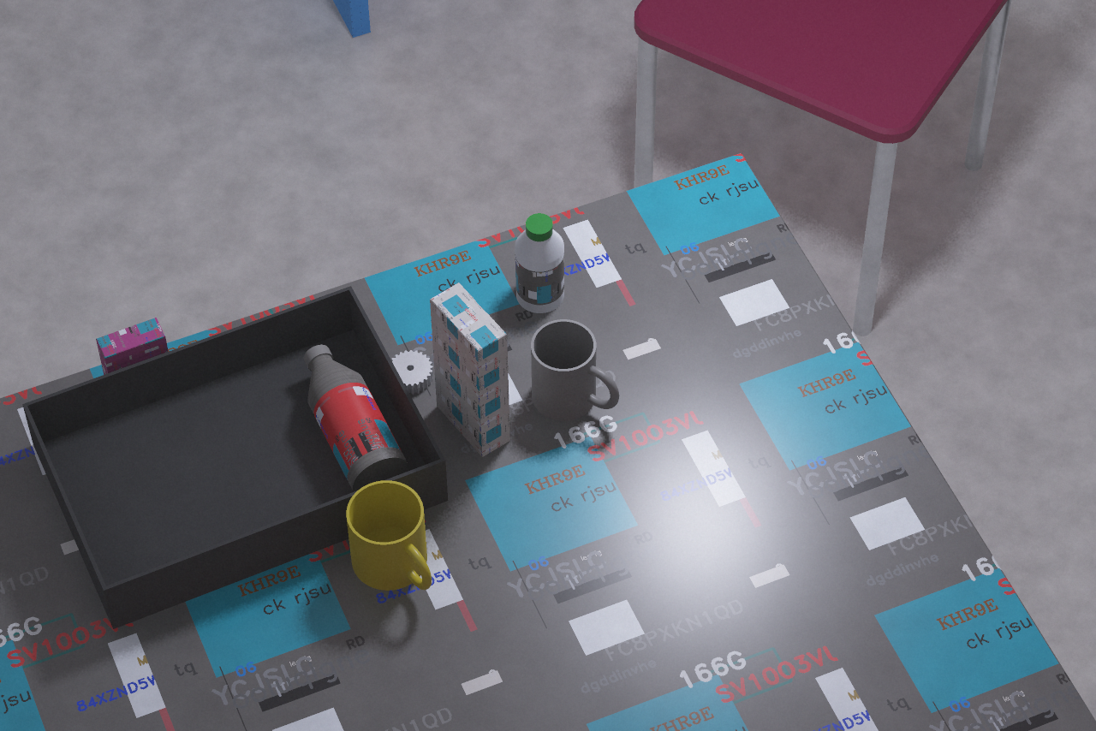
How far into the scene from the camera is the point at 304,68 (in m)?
4.507

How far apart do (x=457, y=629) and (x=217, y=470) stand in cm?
33.1

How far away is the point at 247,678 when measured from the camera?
2.865 metres

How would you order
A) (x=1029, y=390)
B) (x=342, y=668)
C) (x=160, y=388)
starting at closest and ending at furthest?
(x=342, y=668)
(x=160, y=388)
(x=1029, y=390)

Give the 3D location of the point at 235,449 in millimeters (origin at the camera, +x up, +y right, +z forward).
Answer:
(-92, -339, 3034)

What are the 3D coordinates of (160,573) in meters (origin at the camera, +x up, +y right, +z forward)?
(-0.213, -0.397, 2.862)

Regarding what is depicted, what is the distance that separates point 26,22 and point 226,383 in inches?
65.68

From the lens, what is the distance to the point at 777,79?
386.1 centimetres

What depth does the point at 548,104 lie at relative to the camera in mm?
4455

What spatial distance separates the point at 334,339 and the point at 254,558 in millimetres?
318

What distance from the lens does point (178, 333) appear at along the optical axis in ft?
13.720

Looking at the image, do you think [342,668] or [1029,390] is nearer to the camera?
[342,668]

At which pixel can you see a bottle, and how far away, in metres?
[352, 421], 2.976 metres

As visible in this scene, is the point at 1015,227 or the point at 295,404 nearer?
the point at 295,404

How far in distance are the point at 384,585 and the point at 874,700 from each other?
0.521 m

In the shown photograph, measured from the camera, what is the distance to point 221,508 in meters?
2.988

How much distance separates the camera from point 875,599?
291.7 cm

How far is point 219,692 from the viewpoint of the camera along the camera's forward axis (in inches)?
112.39
